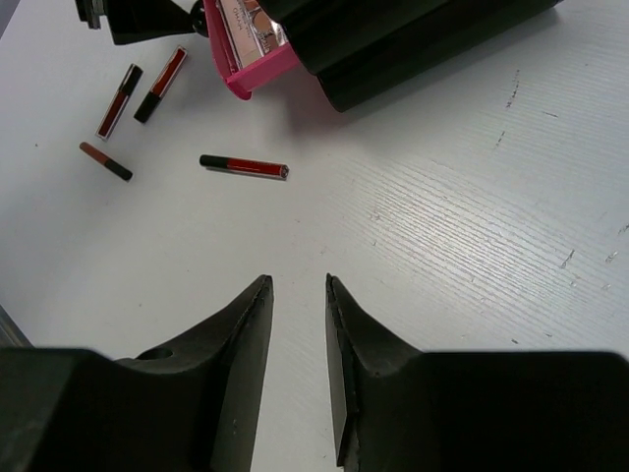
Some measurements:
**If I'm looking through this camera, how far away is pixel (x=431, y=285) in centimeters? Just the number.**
30.3

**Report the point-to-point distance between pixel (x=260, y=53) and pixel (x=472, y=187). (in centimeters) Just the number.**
20.3

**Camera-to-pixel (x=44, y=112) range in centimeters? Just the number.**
57.1

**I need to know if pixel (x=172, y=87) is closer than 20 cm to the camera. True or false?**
false

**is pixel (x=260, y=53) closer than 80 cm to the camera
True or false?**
true

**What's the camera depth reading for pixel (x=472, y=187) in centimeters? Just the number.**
30.5

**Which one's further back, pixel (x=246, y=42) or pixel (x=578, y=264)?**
pixel (x=246, y=42)

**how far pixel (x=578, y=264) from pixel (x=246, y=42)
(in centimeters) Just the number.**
30.6

